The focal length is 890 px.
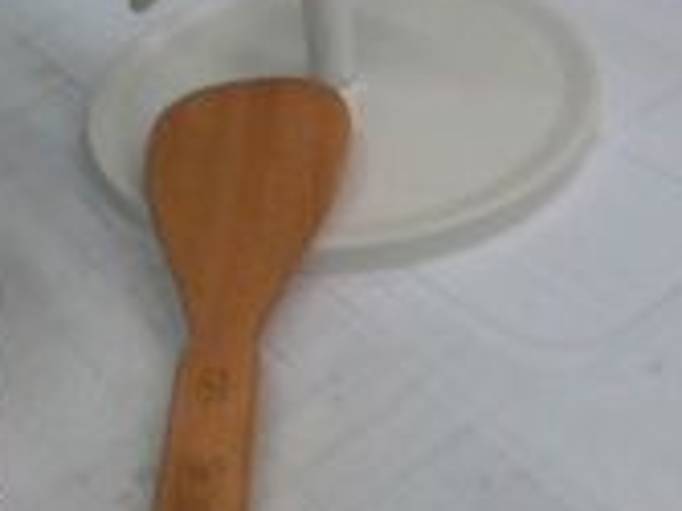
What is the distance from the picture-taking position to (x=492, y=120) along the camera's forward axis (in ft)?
1.13

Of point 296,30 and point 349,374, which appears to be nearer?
point 349,374

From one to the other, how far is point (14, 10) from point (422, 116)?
0.838ft

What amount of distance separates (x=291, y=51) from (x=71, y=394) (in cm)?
19.4

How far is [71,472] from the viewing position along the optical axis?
247mm

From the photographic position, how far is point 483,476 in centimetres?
24.0

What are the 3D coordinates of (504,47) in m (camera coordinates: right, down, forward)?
(0.067, -0.086, 0.381)

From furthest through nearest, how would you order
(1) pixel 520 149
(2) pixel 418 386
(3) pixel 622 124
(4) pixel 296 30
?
1. (4) pixel 296 30
2. (3) pixel 622 124
3. (1) pixel 520 149
4. (2) pixel 418 386

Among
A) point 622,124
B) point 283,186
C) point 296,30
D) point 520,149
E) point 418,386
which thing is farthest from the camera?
point 296,30

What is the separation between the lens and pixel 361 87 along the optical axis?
1.205 ft

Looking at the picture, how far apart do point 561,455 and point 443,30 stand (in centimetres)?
21.5

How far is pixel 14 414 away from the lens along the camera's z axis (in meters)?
0.26

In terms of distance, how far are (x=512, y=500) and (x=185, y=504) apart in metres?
0.09

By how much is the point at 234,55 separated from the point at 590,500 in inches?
9.90

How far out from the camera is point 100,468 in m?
0.25

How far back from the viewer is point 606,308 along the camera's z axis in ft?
0.93

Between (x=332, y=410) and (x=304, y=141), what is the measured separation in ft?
0.35

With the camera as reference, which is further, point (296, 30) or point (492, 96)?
point (296, 30)

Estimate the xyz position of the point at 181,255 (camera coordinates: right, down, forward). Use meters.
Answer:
(-0.053, 0.000, 0.288)

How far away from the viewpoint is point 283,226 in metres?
0.29

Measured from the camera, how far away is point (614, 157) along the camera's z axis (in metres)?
0.34

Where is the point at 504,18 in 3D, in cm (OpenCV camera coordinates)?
(7.0, -10.2, 39.9)
